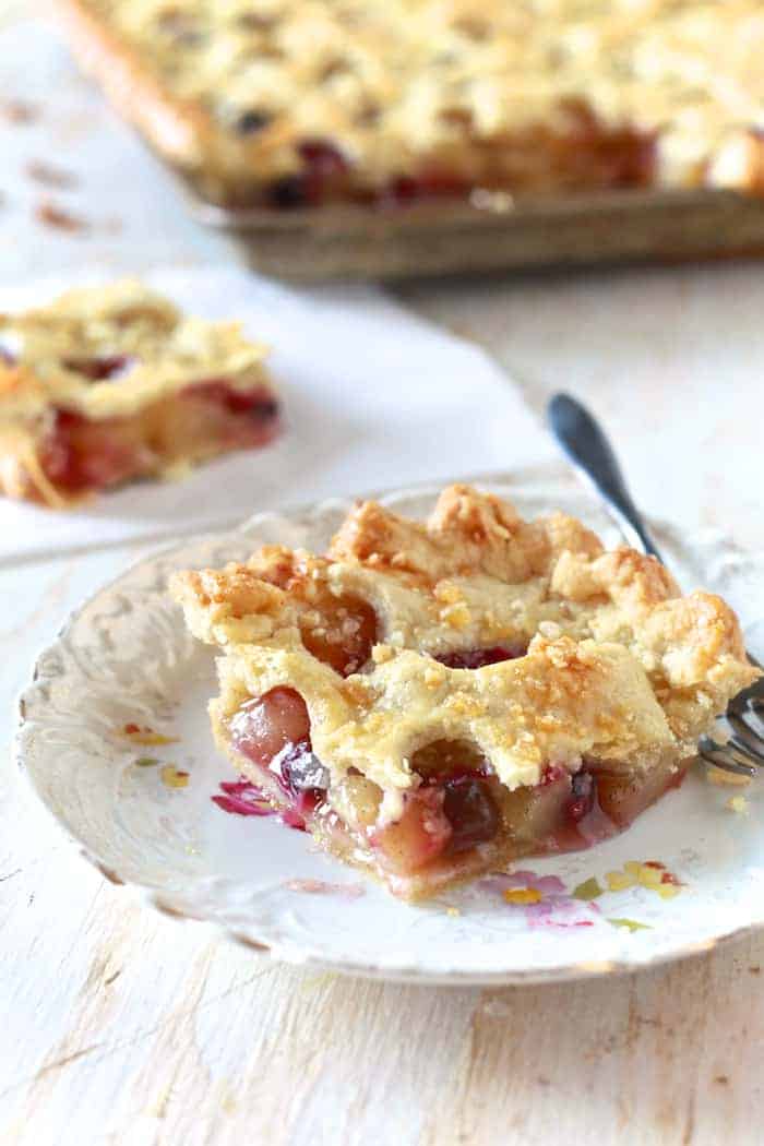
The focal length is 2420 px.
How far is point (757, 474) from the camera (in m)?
0.635
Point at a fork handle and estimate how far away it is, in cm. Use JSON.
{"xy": [598, 466], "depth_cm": 57.4}
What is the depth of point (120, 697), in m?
0.487
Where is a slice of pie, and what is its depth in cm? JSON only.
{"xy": [461, 683], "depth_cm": 44.9}
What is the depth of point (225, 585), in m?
0.465
